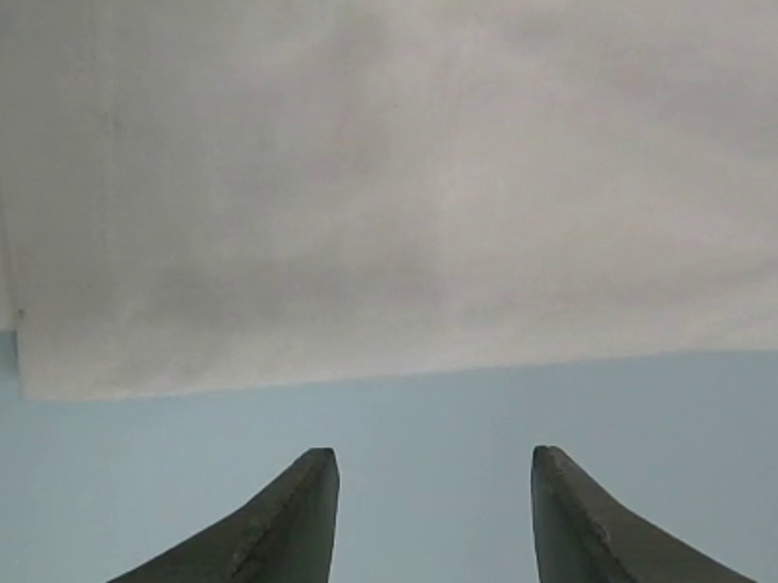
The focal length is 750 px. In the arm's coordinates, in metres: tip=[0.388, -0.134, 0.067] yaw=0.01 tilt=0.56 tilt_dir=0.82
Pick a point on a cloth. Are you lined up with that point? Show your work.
Cloth: at (472, 139)
Going straight down, the gripper lands at: (361, 361)
Offset right in the picture: about 0.031 m
Offset up in the picture: about 0.052 m
Picture right, in the arm's axes = (cos(yaw), sin(yaw)) = (cos(0.01), sin(0.01)) = (1.000, 0.010)
Picture up, in the arm's axes = (-sin(yaw), cos(yaw)) = (-0.010, 1.000)
Move = offset right * picture right + offset up * picture up = 0.031 * (1.000, 0.010) + 0.052 * (-0.010, 1.000) = (0.030, 0.052) m
Target = tip + move = (0.388, -0.134) + (0.030, 0.052) = (0.418, -0.082) m
Length of the move = sqrt(0.030^2 + 0.052^2) = 0.060 m
Lined up (within 0.02 m)? 0.060 >= 0.02, so no
